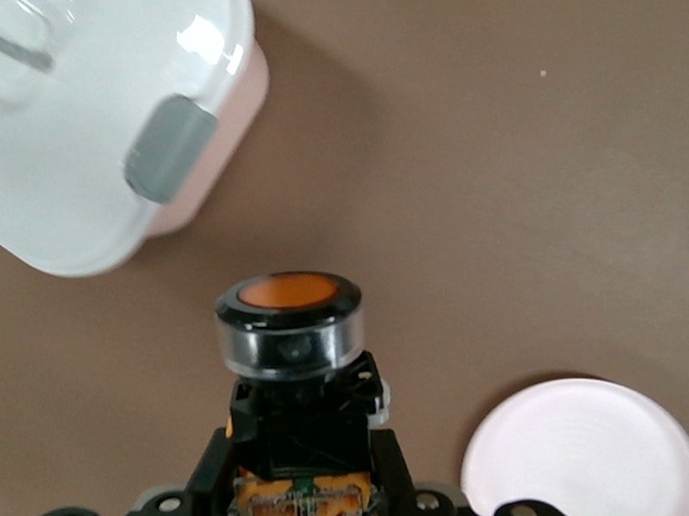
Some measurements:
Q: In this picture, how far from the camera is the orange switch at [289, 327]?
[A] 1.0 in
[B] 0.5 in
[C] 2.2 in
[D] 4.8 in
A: [D] 4.8 in
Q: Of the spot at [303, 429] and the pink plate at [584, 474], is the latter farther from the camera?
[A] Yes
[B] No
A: [A] Yes
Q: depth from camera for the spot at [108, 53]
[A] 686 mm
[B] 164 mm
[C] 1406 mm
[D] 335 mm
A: [D] 335 mm
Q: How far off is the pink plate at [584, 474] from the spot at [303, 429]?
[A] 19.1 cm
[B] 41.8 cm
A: [B] 41.8 cm
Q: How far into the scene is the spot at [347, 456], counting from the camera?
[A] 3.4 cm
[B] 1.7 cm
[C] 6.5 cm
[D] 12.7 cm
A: [D] 12.7 cm
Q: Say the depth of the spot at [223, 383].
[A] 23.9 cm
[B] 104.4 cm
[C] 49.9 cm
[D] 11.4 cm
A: [C] 49.9 cm
